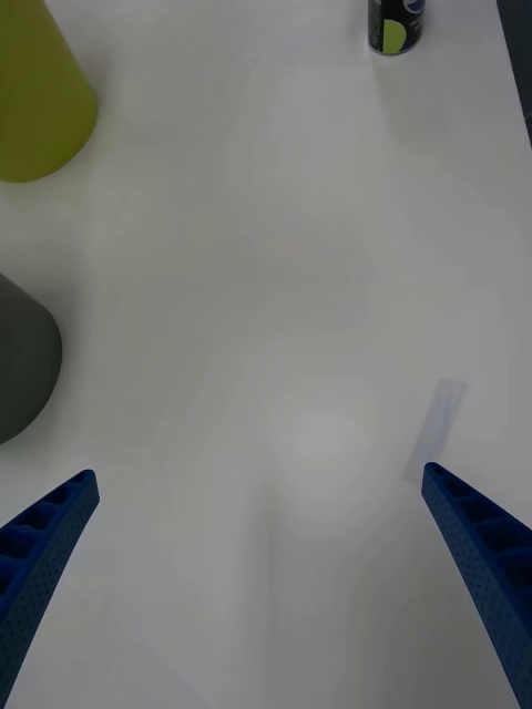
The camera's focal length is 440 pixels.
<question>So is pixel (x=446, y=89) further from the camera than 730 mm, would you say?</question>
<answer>no</answer>
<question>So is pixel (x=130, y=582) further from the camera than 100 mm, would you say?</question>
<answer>yes</answer>
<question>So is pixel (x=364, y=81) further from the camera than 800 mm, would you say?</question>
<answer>no</answer>
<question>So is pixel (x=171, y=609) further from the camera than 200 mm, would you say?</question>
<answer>yes</answer>
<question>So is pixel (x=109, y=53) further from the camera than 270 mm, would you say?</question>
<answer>yes</answer>
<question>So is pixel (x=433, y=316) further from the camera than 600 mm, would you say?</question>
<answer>no</answer>
